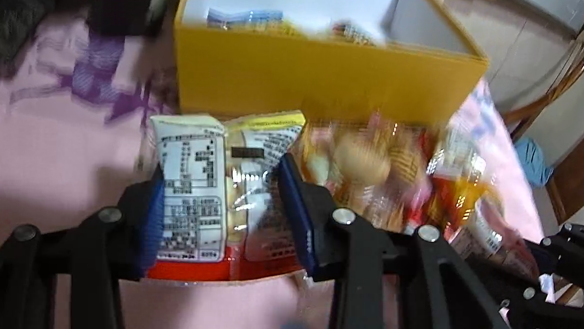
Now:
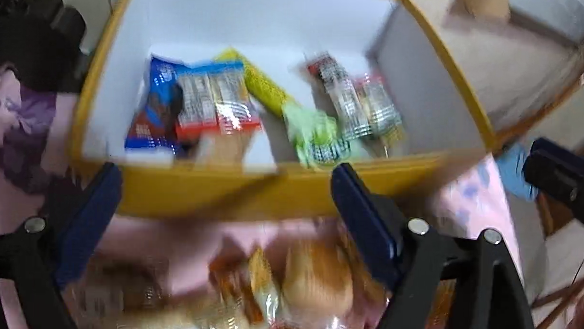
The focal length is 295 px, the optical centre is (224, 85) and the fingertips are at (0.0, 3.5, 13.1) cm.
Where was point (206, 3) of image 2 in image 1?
out of view
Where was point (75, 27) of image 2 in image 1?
out of view
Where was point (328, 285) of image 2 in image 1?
[368, 148]
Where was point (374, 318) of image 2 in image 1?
[409, 201]
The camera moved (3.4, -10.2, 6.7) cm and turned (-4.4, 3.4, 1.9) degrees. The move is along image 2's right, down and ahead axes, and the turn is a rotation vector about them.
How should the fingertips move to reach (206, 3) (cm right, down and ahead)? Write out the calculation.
Same point in image 1: out of view, so can't triangulate
Estimated depth: about 32.9 cm
Right of the camera: about -2.1 cm
Down from the camera: about -9.4 cm
Offset = (right, down, depth) - fingertips = (-2.1, -9.4, 32.9) - (0.0, 3.5, 13.1) = (-2.1, -12.9, 19.8) cm
Between the fingers? no
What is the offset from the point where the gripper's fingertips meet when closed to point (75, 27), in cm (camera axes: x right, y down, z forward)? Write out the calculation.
Same point in image 1: out of view, so can't triangulate
Estimated depth: about 26.7 cm
Right of the camera: about -15.1 cm
Down from the camera: about -5.9 cm
Offset = (right, down, depth) - fingertips = (-15.1, -5.9, 26.7) - (0.0, 3.5, 13.1) = (-15.1, -9.4, 13.6) cm
Between the fingers? no
